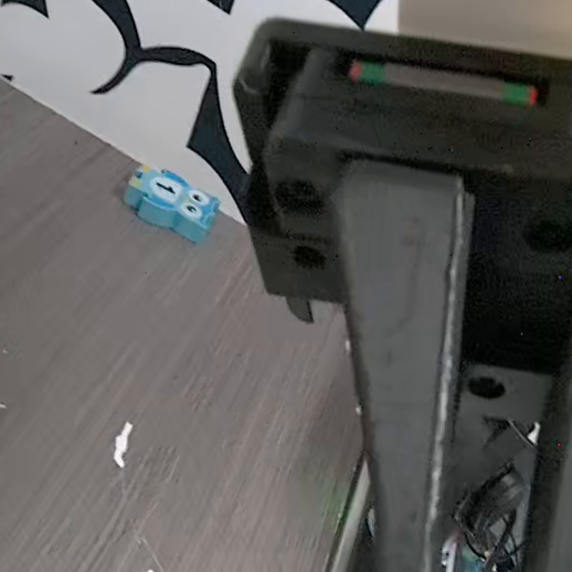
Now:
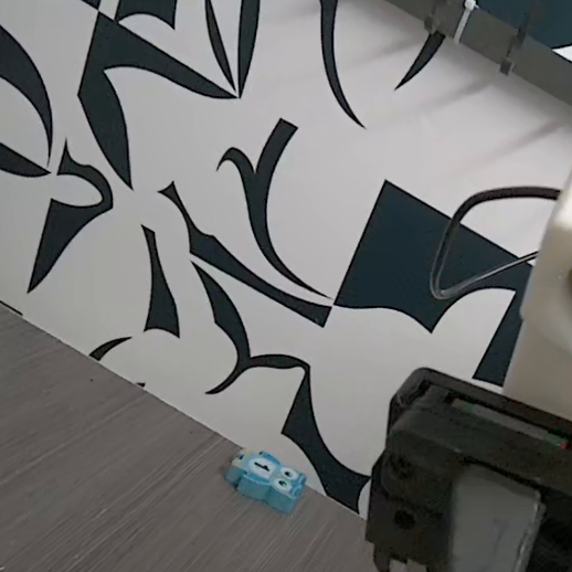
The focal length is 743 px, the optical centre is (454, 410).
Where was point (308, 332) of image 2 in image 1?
[211, 20]
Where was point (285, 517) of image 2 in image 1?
[197, 248]
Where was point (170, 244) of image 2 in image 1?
out of view
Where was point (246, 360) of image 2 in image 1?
[137, 52]
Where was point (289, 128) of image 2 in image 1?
out of view
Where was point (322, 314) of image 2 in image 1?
out of view
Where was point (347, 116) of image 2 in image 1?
out of view
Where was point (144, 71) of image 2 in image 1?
out of view
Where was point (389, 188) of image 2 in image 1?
out of view
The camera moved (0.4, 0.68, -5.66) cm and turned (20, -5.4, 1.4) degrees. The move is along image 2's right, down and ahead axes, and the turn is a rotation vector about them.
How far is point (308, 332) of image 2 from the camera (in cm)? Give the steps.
Same point in image 1: (211, 20)
Lens distortion: small, but non-square pixels can throw off triangulation
Depth ≈ 80.0 cm
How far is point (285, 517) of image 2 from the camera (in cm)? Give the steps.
Same point in image 1: (197, 248)
Lens distortion: small, but non-square pixels can throw off triangulation
Depth ≈ 71.6 cm
